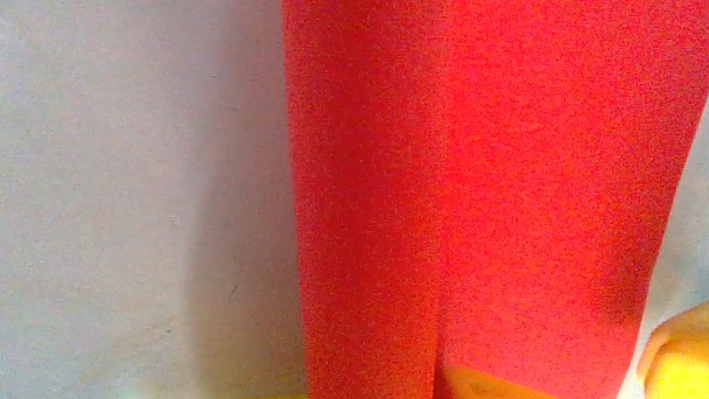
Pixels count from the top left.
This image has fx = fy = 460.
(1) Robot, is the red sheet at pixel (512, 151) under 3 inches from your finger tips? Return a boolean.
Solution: true
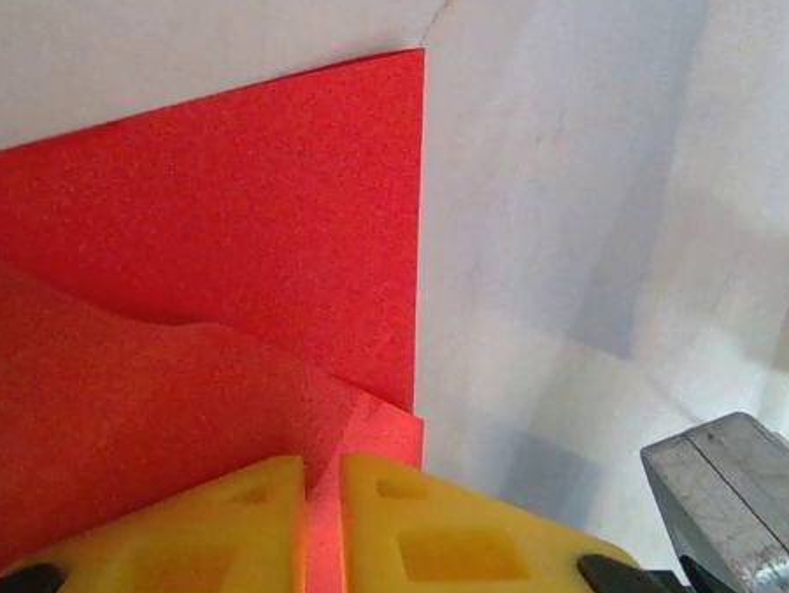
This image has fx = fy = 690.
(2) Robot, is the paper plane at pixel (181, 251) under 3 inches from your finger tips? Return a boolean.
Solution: true
